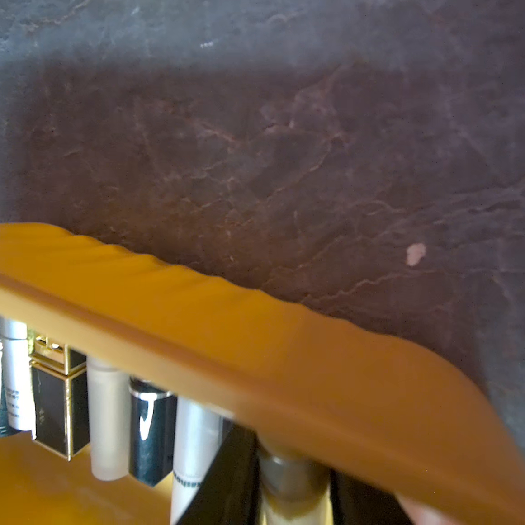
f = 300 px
Q1. Give the horizontal offset in the image from the fingertips to the small black tube at (154, 403).
a) right 5cm
b) left 5cm
A1. b

Q2. Teleop check — nudging the hand 3cm forward, would it still be short of the small black tube at (154, 403)?
a) No
b) Yes
A2. a

